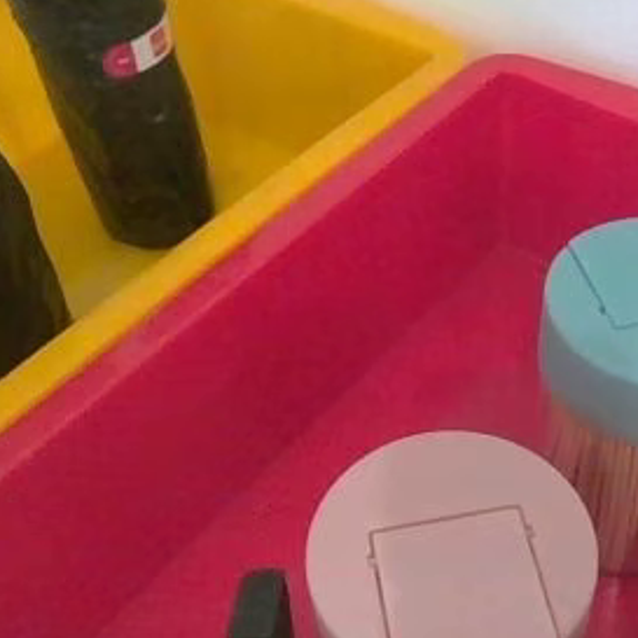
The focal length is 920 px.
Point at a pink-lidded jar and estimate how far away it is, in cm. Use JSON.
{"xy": [452, 559], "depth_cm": 14.6}
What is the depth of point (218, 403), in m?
0.228
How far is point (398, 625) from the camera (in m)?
0.140
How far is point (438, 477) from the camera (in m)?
0.156
